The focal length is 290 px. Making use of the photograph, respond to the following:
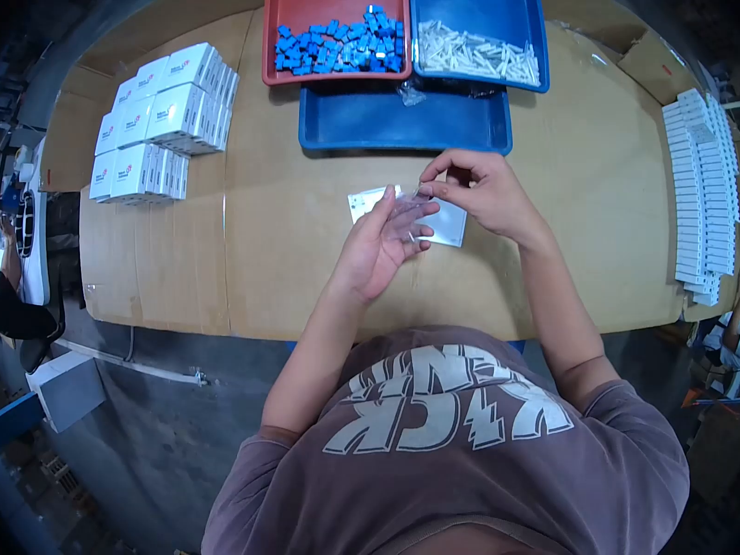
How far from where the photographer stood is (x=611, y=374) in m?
0.265

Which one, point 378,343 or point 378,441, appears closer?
point 378,441

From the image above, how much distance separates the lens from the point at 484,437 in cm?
21.0

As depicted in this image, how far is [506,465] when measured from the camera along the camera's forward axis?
0.559ft

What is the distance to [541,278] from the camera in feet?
0.962

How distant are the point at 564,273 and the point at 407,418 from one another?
0.245 m

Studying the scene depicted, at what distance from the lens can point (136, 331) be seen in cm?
128.1

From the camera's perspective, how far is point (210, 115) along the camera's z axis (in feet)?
1.261

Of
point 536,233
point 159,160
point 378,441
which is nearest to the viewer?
point 378,441

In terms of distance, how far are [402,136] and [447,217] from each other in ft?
0.523

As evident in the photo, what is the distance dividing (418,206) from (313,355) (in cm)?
23.0

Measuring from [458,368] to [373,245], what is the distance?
0.177 m

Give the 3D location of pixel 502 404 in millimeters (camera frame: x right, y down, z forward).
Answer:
(131, 124, 239)

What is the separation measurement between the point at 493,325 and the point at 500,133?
34.1cm

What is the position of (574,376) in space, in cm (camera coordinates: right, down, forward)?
(29.3, 14.0, 31.2)

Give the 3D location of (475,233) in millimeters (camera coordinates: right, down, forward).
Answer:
(183, -76, 467)

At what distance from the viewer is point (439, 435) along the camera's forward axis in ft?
0.743

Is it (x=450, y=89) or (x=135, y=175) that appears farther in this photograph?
(x=450, y=89)

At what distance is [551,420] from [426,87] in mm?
526

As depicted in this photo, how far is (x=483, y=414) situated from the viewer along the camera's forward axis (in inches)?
9.26

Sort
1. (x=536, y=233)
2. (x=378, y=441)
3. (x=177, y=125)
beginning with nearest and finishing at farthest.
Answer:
(x=378, y=441) < (x=536, y=233) < (x=177, y=125)

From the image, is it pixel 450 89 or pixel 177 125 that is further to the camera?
pixel 450 89

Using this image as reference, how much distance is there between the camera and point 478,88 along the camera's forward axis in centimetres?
39.9
